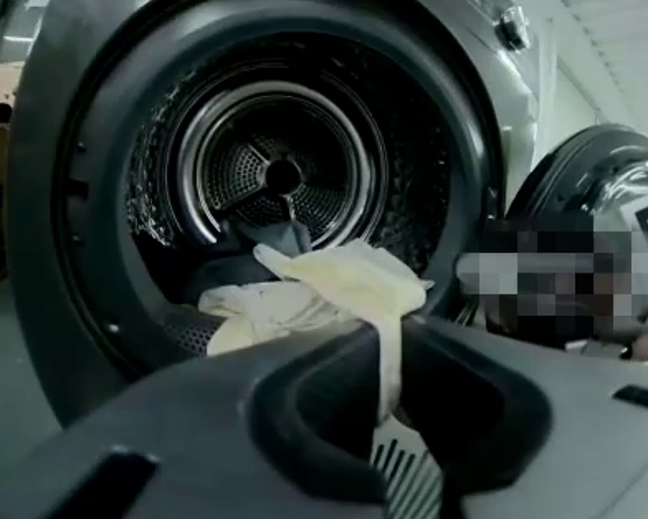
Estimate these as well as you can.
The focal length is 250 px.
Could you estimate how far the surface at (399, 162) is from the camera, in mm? Around 609 millimetres.
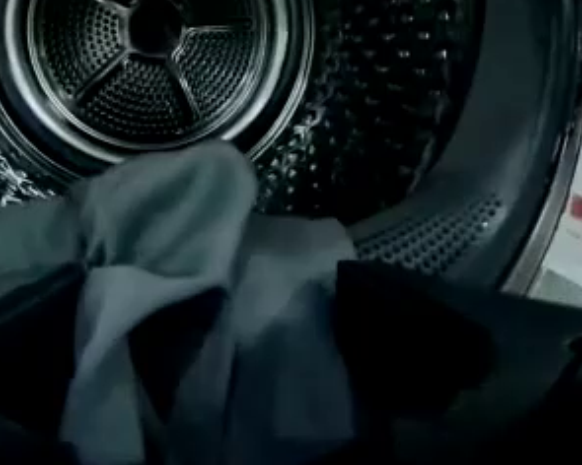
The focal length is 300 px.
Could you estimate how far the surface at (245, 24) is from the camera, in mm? Around 438 millimetres.
